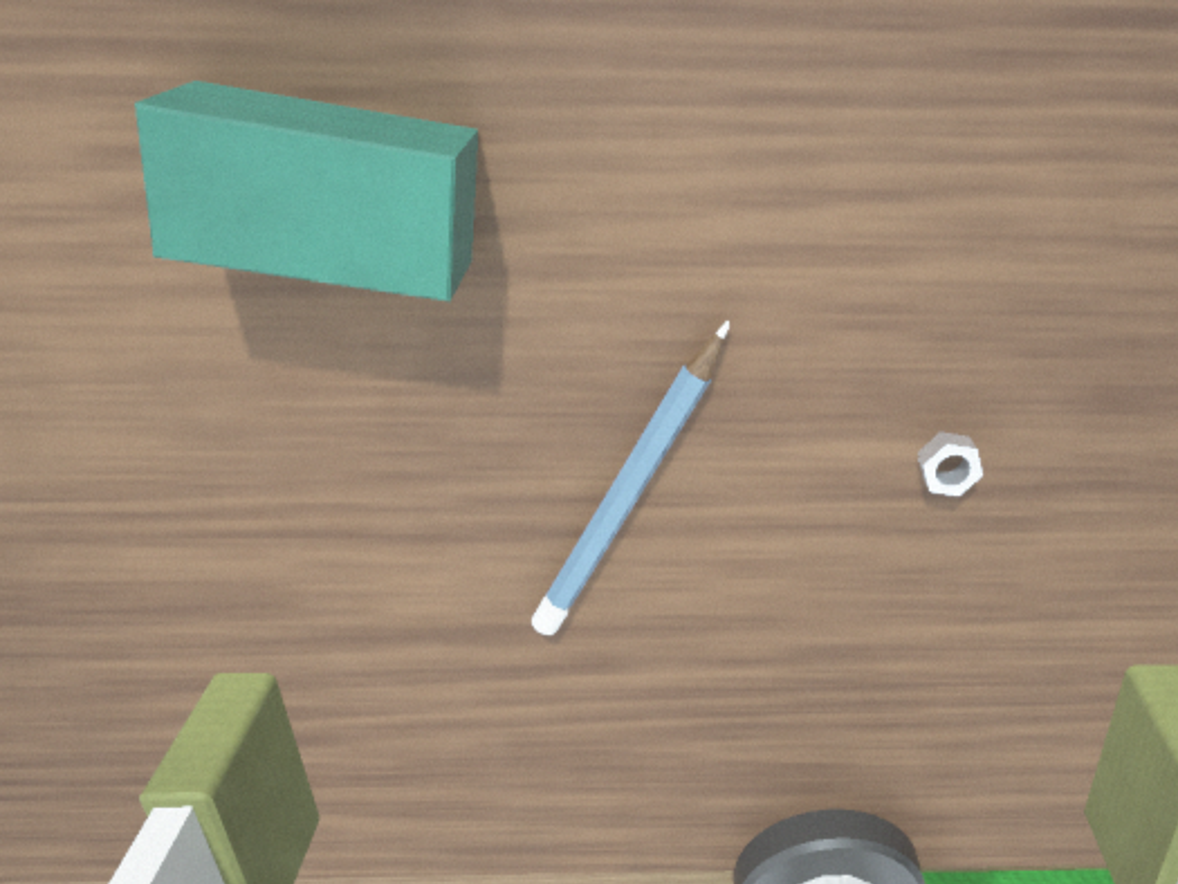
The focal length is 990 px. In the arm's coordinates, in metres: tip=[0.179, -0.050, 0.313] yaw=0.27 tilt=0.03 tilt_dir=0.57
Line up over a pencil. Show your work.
Pencil: pixel (629, 485)
Going straight down, the gripper lands at: (673, 227)
Error right in the picture ≈ -0.018 m
Error up in the picture ≈ -0.087 m
Picture right, in the arm's axes = (cos(yaw), sin(yaw)) = (cos(0.27), sin(0.27)) = (0.964, 0.267)
Picture up, in the arm's axes = (-sin(yaw), cos(yaw)) = (-0.267, 0.964)
Move = error right · picture right + error up · picture up = -0.018 · (0.964, 0.267) + (-0.087) · (-0.267, 0.964) = (0.006, -0.089) m
Goal = tip + move = (0.179, -0.050) + (0.006, -0.089) = (0.185, -0.139) m
Distance to move = √(0.006² + (-0.089)²) = 0.089 m
Lined up already (within 0.02 m)? 0.089 ≥ 0.02, so no
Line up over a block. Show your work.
Block: pixel (308, 189)
Going straight down, the gripper lands at: (673, 227)
Error right in the picture ≈ -0.097 m
Error up in the picture ≈ 0.022 m
Picture right, in the arm's axes = (cos(yaw), sin(yaw)) = (cos(0.27), sin(0.27)) = (0.964, 0.267)
Picture up, in the arm's axes = (-sin(yaw), cos(yaw)) = (-0.267, 0.964)
Move = error right · picture right + error up · picture up = -0.097 · (0.964, 0.267) + 0.022 · (-0.267, 0.964) = (-0.099, -0.005) m
Goal = tip + move = (0.179, -0.050) + (-0.099, -0.005) = (0.080, -0.055) m
Distance to move = √((-0.099)² + (-0.005)²) = 0.099 m
Lined up already (within 0.02 m)? 0.099 ≥ 0.02, so no
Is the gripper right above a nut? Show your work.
Nut: pixel (959, 474)
Going straight down, the gripper lands at: (673, 227)
Error right in the picture ≈ 0.101 m
Error up in the picture ≈ -0.088 m
Picture right, in the arm's axes = (cos(yaw), sin(yaw)) = (cos(0.27), sin(0.27)) = (0.964, 0.267)
Picture up, in the arm's axes = (-sin(yaw), cos(yaw)) = (-0.267, 0.964)
Move = error right · picture right + error up · picture up = 0.101 · (0.964, 0.267) + (-0.088) · (-0.267, 0.964) = (0.121, -0.058) m
Goal = tip + move = (0.179, -0.050) + (0.121, -0.058) = (0.300, -0.108) m
Distance to move = √(0.121² + (-0.058)²) = 0.134 m
Lined up (within 0.02 m)? 0.134 ≥ 0.02, so no
